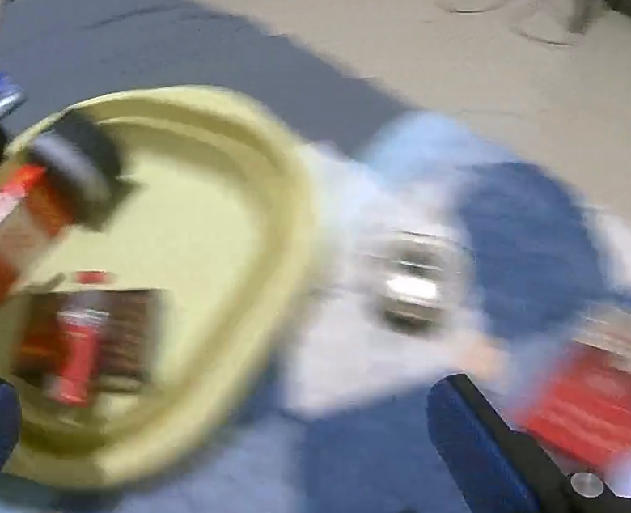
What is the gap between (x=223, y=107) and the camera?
0.34 metres

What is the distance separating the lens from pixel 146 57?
44.0 centimetres

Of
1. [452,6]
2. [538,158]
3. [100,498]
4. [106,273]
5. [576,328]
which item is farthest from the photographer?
[452,6]

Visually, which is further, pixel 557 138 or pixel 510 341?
pixel 557 138

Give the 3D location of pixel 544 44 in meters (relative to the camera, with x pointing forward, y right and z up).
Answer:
(1.217, 0.659, 0.569)

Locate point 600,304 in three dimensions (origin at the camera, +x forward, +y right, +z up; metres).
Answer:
(0.271, 0.175, -0.029)

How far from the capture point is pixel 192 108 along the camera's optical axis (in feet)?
1.12

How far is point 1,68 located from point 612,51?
1.51 m

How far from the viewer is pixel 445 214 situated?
0.31 metres

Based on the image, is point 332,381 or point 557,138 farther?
point 557,138

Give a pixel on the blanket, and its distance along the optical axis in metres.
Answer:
[346, 460], 0.238 metres

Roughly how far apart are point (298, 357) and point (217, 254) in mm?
84

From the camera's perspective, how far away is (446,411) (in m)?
0.11

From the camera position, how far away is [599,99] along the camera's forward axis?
3.550 feet

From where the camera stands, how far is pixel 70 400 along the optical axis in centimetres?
22.8

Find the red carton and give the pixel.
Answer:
[595, 396]

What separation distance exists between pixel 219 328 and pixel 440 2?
1.40m

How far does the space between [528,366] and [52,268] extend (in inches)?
12.09

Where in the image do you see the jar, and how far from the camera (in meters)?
[38, 208], 0.300 meters

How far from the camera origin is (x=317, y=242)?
0.30 metres
